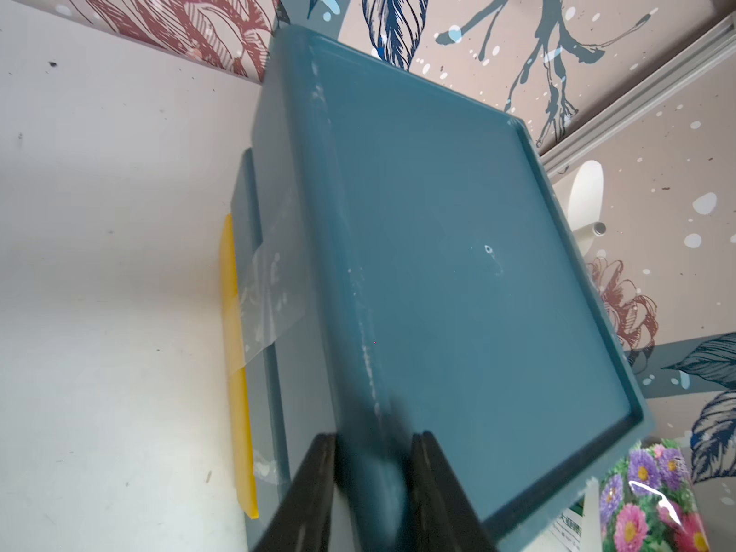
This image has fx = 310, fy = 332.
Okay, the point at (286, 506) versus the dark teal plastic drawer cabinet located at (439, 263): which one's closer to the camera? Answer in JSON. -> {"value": "point at (286, 506)"}
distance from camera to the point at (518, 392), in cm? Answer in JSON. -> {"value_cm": 13.4}
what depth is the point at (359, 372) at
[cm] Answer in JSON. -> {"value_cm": 9.0}
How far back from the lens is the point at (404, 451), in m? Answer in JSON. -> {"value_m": 0.091}
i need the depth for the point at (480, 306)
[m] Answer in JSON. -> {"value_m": 0.141}
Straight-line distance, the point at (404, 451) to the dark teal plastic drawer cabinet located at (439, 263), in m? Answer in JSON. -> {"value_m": 0.073}
